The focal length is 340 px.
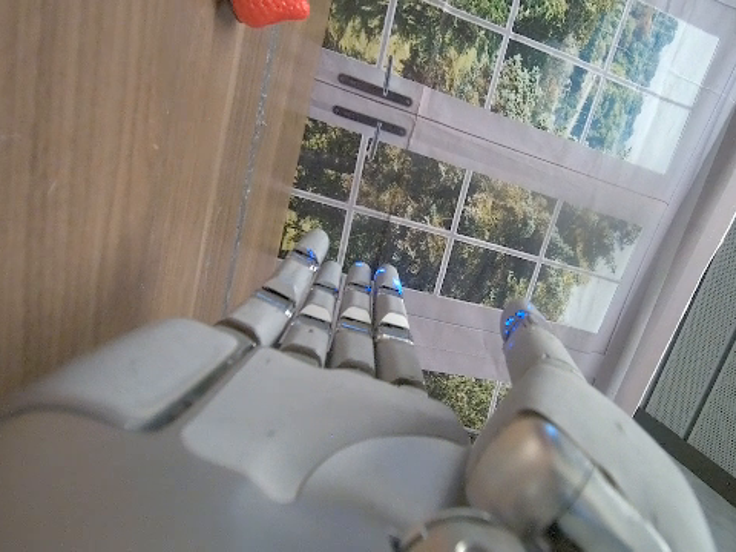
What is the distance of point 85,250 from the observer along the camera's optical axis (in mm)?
168

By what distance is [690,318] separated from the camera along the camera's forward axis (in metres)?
1.196

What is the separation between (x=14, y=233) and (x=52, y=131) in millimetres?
35

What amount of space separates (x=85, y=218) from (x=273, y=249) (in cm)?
43.0

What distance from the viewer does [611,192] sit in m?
0.630

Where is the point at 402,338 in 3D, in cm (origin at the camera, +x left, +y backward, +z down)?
(-1.4, -12.6, 2.1)

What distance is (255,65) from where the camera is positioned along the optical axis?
0.310 m

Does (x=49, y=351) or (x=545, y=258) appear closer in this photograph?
(x=49, y=351)

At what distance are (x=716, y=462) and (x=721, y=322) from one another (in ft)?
1.491

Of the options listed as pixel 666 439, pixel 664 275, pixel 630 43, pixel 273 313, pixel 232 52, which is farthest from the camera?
pixel 666 439

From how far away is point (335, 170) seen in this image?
616 millimetres

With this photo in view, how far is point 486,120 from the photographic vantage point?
0.600 meters

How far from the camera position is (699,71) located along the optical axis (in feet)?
1.886

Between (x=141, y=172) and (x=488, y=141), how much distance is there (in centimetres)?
56.2

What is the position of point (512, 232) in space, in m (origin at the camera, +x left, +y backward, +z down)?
(-0.289, -0.648, -0.080)

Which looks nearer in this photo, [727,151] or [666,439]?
[727,151]

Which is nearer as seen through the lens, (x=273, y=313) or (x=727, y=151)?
(x=273, y=313)

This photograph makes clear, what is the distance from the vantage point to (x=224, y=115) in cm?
27.4

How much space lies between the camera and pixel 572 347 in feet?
2.336

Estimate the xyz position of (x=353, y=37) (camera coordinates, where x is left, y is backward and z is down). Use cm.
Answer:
(1.9, -57.1, -35.2)

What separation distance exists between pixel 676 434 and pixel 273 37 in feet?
5.582

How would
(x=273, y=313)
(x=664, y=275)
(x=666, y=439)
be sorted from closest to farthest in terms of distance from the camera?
(x=273, y=313)
(x=664, y=275)
(x=666, y=439)

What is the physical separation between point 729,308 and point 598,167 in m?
1.025
